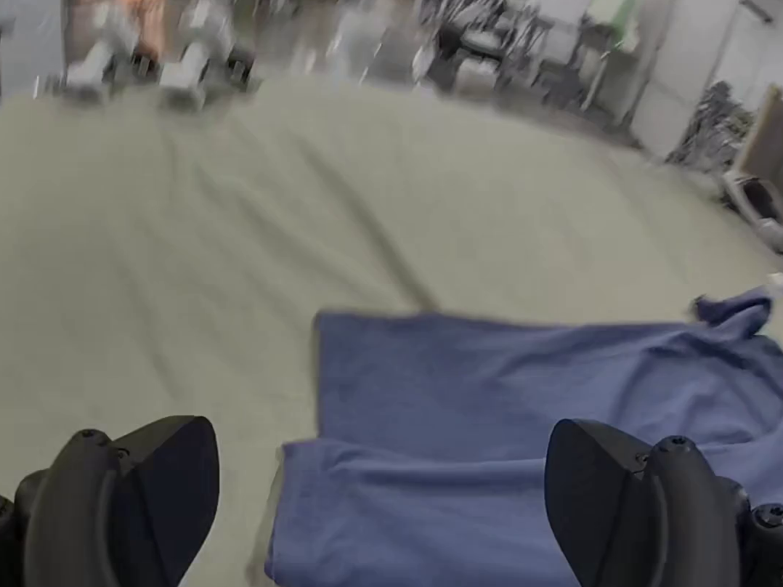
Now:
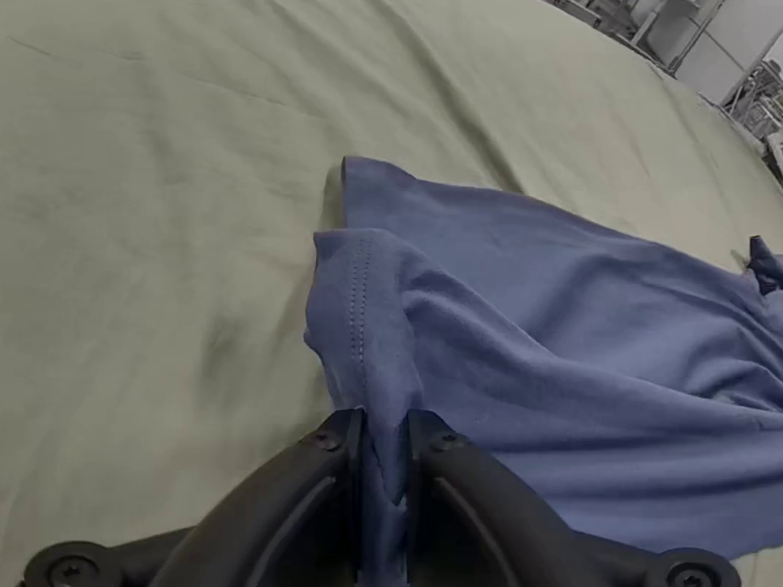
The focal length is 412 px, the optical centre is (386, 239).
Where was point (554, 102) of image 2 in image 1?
[499, 233]
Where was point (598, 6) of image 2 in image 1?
[545, 79]
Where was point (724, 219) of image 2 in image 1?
[678, 282]
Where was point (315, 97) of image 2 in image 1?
[282, 294]
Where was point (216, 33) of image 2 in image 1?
[189, 234]
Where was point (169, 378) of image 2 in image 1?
[206, 552]
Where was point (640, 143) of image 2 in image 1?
[587, 246]
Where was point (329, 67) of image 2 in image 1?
[291, 258]
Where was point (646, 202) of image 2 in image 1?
[595, 310]
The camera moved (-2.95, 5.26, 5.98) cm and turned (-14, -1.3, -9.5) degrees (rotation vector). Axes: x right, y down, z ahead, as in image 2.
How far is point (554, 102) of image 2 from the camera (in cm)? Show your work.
Same point in image 1: (499, 233)
Lens distortion: too large to triangulate
Depth by eye ≈ 43.1 cm
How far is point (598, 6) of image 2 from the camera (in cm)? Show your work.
Same point in image 1: (545, 79)
Lens distortion: too large to triangulate
Depth by eye ≈ 370.5 cm
